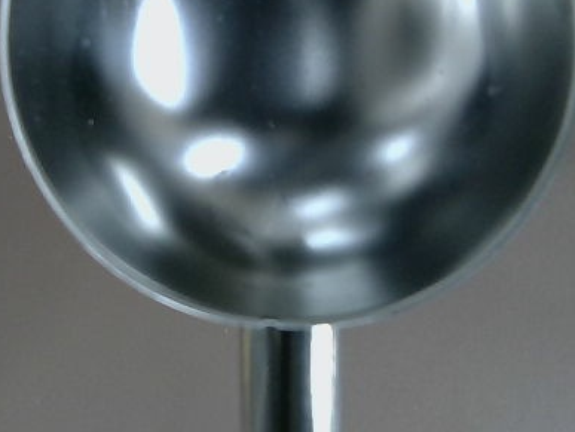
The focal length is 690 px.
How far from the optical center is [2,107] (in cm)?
37.1

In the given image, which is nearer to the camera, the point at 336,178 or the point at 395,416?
the point at 336,178

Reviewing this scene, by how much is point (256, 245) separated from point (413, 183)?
0.033m

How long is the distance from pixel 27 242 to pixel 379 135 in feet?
0.962

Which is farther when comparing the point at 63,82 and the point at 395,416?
the point at 395,416

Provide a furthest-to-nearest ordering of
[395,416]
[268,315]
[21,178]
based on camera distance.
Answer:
[395,416], [21,178], [268,315]

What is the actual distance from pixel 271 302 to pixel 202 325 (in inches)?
10.73

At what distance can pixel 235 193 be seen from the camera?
0.423ft

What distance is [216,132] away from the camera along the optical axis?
0.129m

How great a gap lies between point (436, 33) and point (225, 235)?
0.180ft

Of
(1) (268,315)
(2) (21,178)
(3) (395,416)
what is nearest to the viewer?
(1) (268,315)

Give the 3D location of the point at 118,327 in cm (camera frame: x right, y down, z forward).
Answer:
(-9.5, 6.2, 38.2)

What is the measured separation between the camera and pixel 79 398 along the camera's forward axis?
0.380 metres

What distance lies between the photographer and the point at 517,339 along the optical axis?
41.1 cm

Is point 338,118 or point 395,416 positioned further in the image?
point 395,416

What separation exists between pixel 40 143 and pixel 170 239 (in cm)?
3.0

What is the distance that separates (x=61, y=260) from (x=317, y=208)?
0.281 m

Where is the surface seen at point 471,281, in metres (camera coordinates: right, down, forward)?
(0.104, 0.037, 0.407)

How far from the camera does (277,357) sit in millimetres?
116

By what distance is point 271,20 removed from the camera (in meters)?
0.128

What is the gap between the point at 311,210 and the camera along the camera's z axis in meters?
0.130

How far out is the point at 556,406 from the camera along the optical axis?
1.361 ft

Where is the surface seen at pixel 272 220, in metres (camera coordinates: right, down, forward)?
(-0.003, 0.001, 0.129)
